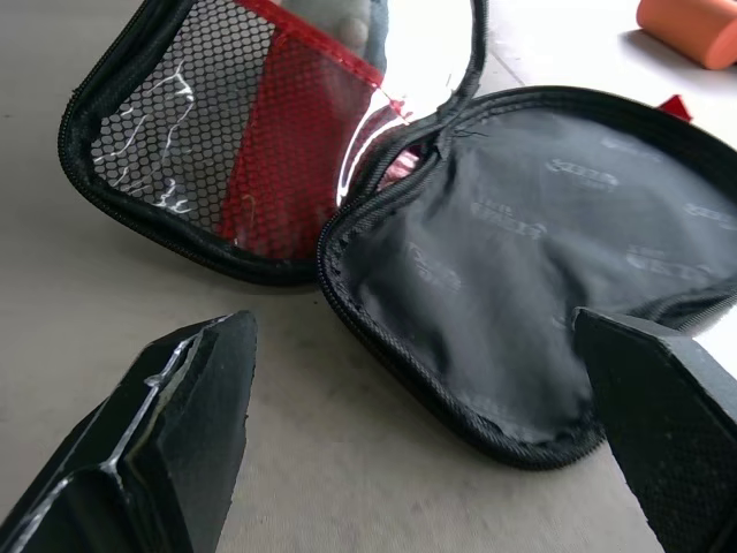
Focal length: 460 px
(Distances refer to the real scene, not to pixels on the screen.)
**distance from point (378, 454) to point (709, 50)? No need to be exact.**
39 centimetres

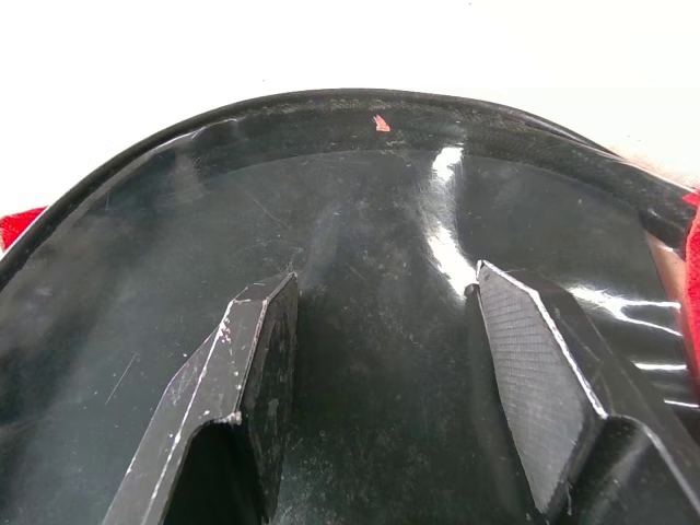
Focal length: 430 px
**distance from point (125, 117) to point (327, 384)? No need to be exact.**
11 centimetres

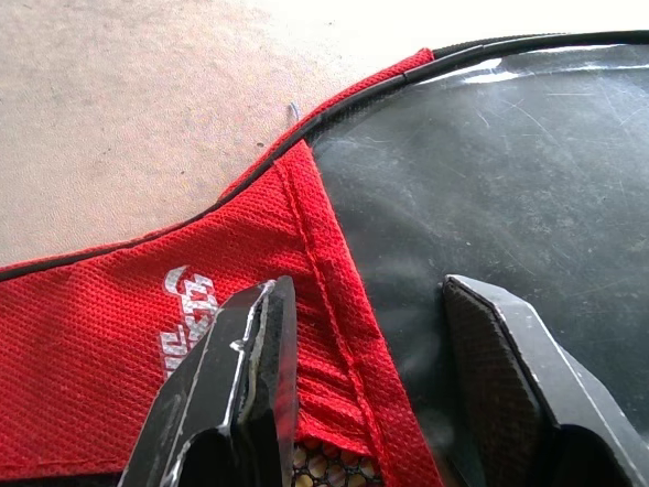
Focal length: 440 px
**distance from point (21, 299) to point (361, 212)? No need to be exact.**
9 centimetres

